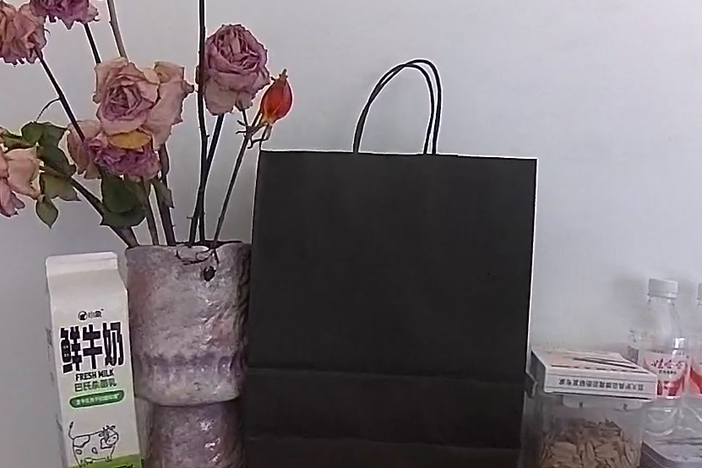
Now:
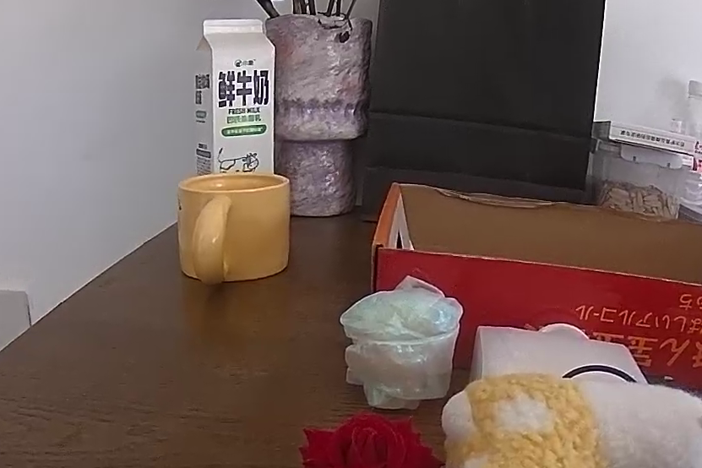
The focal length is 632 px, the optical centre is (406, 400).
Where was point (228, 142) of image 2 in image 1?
[79, 414]
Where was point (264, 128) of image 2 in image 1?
[122, 395]
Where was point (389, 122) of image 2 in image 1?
[271, 380]
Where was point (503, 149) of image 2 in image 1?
[413, 406]
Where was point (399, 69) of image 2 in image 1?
[279, 311]
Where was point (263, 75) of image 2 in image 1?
[114, 328]
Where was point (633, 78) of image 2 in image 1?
[579, 284]
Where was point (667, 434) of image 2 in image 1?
out of view
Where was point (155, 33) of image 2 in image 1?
[27, 254]
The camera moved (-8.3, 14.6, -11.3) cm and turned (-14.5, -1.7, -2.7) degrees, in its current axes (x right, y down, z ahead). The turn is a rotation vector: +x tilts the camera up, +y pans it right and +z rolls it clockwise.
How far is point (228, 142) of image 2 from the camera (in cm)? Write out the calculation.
Match in image 1: (79, 414)
Lens distortion: too large to triangulate
Depth ≈ 61.3 cm
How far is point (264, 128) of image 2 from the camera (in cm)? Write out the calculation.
Match in image 1: (122, 395)
Lens distortion: too large to triangulate
Depth ≈ 62.9 cm
